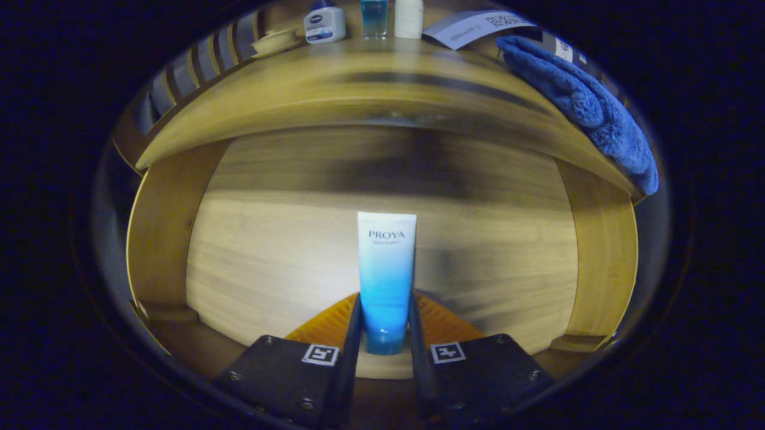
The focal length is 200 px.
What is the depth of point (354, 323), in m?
0.098
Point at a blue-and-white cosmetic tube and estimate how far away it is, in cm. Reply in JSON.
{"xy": [386, 229], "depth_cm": 11.2}
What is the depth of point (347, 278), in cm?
15.2
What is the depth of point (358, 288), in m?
0.150
